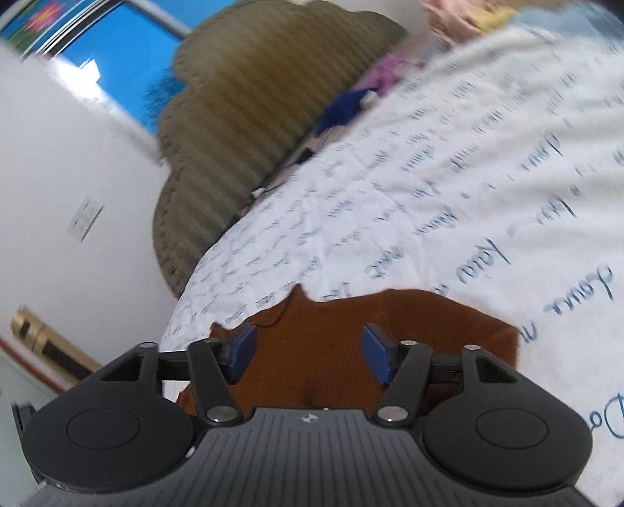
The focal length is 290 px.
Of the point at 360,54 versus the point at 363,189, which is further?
the point at 360,54

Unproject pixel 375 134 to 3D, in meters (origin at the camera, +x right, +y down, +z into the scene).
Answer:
(0.112, -0.212, 0.447)

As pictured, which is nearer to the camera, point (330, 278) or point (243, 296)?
point (330, 278)

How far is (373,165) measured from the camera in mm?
389

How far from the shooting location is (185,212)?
41.92 inches

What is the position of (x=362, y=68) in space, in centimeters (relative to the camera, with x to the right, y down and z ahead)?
(30.4, -108.7, 135.8)

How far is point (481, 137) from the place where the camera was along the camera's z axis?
24.3 cm

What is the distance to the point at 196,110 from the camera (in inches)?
40.43

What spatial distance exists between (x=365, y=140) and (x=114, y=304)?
3.672 feet

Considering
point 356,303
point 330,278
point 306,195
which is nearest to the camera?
point 356,303

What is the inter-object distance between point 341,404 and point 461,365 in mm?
128

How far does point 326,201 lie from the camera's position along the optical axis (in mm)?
426

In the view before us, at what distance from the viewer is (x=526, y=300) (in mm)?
133

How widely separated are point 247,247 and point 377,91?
0.699 m

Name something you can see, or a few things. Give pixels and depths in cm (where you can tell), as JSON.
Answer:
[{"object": "wall socket", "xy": [86, 218], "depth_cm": 91.9}, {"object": "window", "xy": [113, 70]}]

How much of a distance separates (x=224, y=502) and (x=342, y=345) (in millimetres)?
201

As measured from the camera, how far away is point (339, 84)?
130.6 centimetres

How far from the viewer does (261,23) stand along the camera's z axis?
1082 millimetres
